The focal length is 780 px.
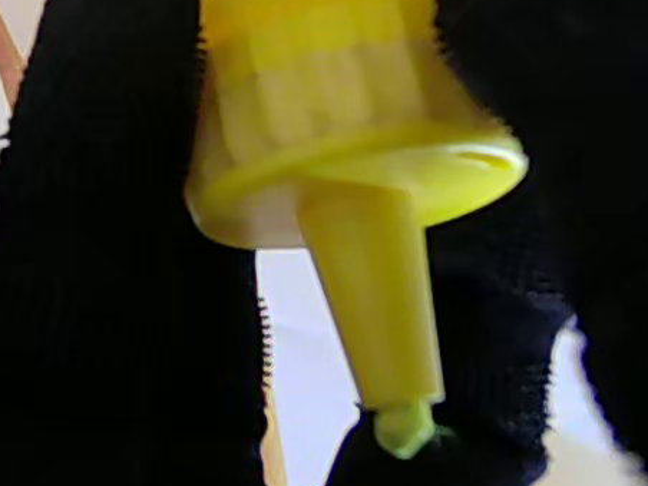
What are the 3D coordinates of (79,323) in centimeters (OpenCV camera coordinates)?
(-2.6, 0.9, 8.1)

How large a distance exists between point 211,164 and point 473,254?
0.04 meters

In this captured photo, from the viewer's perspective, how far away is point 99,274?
0.273 ft

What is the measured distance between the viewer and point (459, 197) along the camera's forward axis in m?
0.10

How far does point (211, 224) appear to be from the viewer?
0.10 m

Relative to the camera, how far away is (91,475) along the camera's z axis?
0.08 m

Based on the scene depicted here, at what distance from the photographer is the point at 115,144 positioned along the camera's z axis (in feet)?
0.27

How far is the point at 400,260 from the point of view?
94 mm

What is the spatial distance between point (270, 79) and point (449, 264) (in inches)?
1.42

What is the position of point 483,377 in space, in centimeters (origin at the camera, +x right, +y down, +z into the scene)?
(2.0, 1.7, 10.8)

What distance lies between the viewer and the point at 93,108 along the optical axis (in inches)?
3.22

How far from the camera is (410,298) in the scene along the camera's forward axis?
9.4 centimetres

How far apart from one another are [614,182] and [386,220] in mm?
32

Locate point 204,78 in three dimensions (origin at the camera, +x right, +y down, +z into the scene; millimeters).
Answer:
(-15, -20, 92)

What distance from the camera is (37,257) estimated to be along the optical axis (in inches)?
3.21
